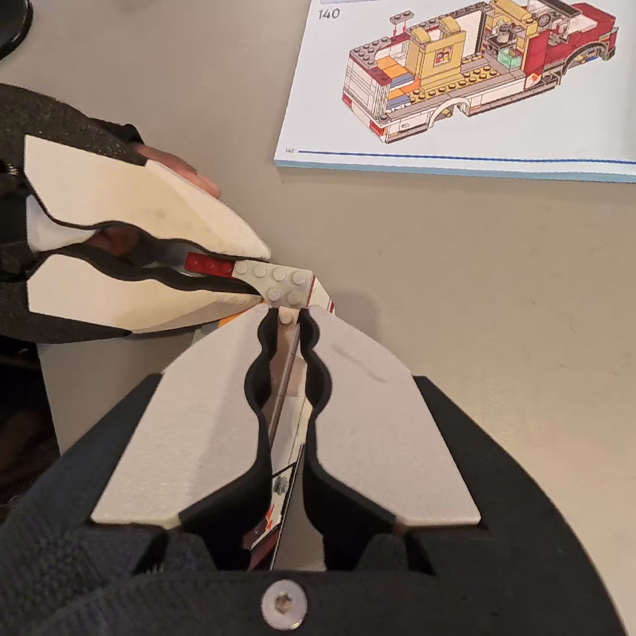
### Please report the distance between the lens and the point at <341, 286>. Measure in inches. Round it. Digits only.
8

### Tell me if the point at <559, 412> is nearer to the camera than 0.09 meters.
no

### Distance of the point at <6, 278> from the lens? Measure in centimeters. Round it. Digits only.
15

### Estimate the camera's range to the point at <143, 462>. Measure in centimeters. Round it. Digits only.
7

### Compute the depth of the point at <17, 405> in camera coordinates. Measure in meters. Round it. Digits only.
0.22

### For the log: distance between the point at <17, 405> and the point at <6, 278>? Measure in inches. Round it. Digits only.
5

